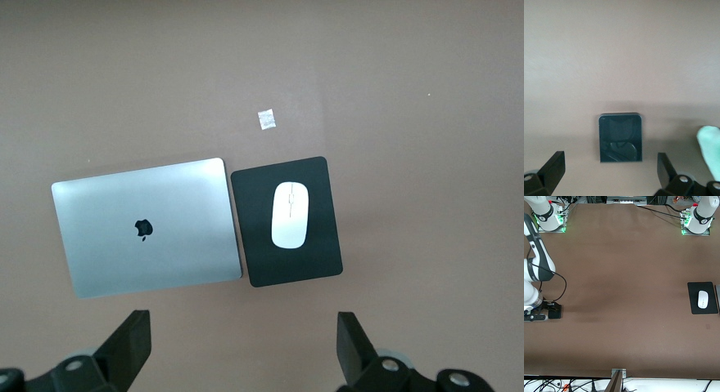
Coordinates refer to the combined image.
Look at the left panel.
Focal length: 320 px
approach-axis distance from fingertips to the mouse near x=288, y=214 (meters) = 0.375
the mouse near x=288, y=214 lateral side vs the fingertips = right
